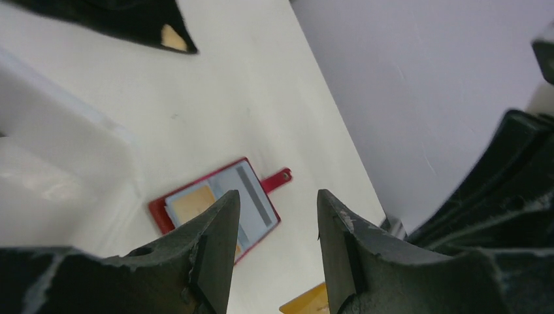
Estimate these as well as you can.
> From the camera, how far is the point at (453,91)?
65.8 cm.
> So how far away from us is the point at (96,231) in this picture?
22.5 cm.
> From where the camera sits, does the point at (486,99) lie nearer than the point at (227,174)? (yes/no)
No.
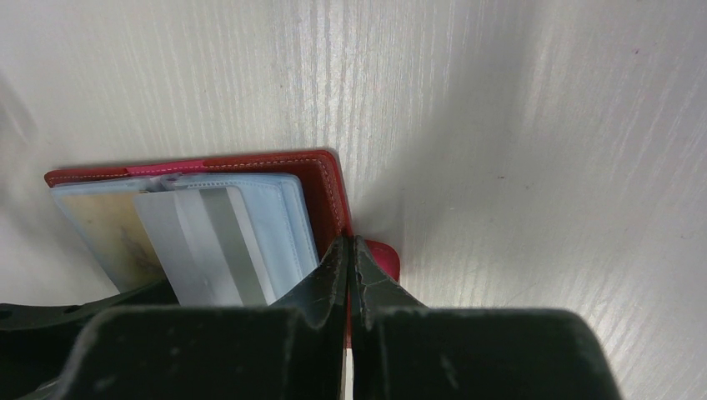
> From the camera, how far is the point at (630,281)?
12.7 cm.
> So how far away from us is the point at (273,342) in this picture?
3.3 cm.
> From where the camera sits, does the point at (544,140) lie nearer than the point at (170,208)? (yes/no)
Yes.
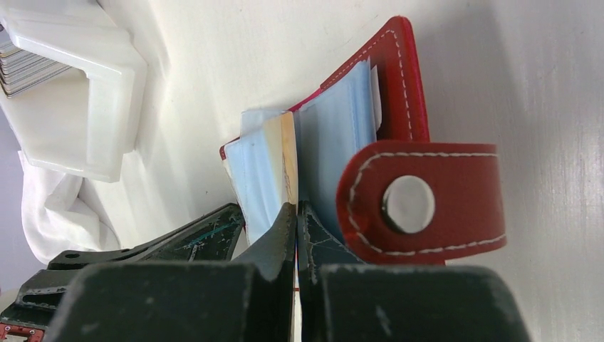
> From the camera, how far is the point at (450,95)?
11.3 cm.
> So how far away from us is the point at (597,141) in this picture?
9.1 cm.
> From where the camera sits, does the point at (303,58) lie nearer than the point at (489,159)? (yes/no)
No.
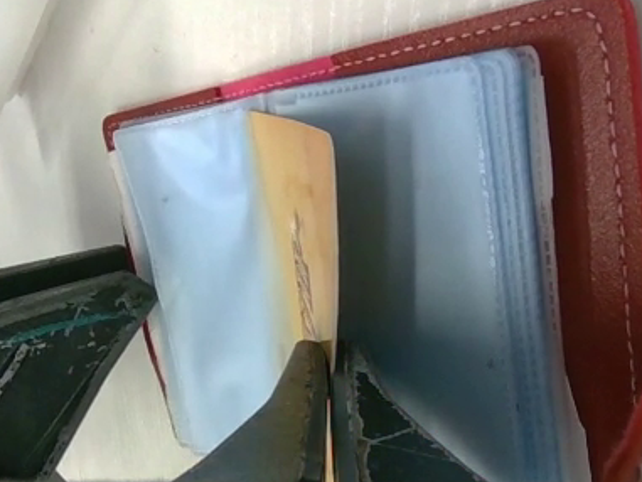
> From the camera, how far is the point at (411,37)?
13.0 cm.
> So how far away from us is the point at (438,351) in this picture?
13.6 cm.
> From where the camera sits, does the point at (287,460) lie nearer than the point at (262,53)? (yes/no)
Yes.
